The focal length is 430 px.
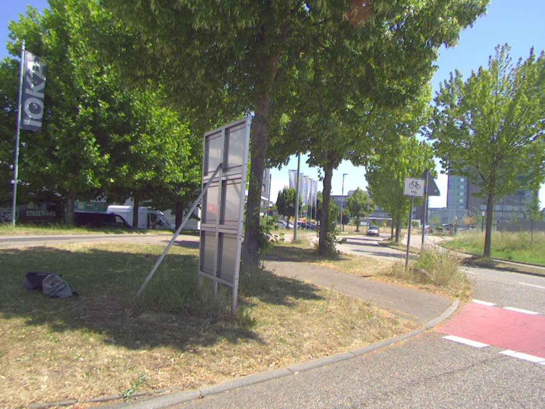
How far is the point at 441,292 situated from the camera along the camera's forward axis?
9.02m

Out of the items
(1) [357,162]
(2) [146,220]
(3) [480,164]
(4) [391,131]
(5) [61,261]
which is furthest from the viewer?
(2) [146,220]

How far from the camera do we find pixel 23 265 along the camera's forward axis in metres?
7.73

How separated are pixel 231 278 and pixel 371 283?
3711mm

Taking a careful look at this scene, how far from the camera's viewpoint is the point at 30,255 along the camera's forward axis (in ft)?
28.7

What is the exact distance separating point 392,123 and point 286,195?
36.4m

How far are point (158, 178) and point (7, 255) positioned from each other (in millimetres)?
10765

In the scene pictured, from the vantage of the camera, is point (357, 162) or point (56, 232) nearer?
point (56, 232)

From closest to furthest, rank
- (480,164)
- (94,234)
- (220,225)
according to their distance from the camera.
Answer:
(220,225)
(94,234)
(480,164)

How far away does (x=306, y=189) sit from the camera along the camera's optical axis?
63.3 m

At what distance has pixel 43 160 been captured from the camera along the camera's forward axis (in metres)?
16.5

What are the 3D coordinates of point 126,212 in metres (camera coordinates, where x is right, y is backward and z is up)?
(-11.18, -32.00, -0.58)

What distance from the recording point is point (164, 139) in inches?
733

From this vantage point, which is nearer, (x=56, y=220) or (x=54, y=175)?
(x=54, y=175)

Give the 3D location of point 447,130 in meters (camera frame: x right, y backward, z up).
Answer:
(7.89, -20.13, 3.24)

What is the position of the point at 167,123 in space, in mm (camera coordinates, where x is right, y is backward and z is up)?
(-4575, -18312, 3389)

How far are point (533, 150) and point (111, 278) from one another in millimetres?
18625

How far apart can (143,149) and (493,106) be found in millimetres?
15010

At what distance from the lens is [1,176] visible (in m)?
17.2

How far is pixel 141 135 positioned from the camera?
17.7m

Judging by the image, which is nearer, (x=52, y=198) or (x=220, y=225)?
(x=220, y=225)

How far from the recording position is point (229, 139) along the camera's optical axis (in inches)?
233

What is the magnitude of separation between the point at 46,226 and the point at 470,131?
2047 centimetres
